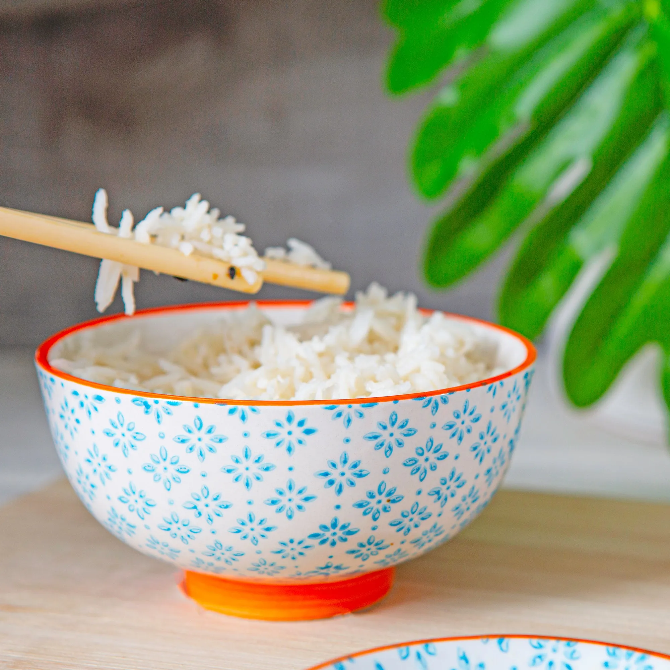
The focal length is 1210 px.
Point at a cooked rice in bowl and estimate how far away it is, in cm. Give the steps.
Position in the image: (293, 353)
Opposite edges: (52, 363), (497, 347)
Size in pixels = √((497 - 52)² + (363 - 347)²) = 445 px
Actual size ≈ 11.3 cm
Depth = focal length · actual size / size in pixels = 1210 · 11.3 / 445 = 30.7 cm
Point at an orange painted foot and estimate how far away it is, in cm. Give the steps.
Position in the image: (286, 595)
Opposite edges: (186, 593), (387, 591)
Size in pixels = √((387 - 186)² + (593 - 591)²) = 201 px
Actual size ≈ 4.8 cm
Depth = focal length · actual size / size in pixels = 1210 · 4.8 / 201 = 28.9 cm
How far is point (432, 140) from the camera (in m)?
0.412
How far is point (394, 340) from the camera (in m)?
0.317
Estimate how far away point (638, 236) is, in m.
0.391
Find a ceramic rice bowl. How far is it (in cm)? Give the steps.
Position in the image: (284, 465)
Opposite edges: (59, 455), (505, 469)
Size in pixels = √((505 - 59)² + (469 - 455)²) = 446 px
Actual size ≈ 9.9 cm
Depth = focal length · actual size / size in pixels = 1210 · 9.9 / 446 = 26.9 cm
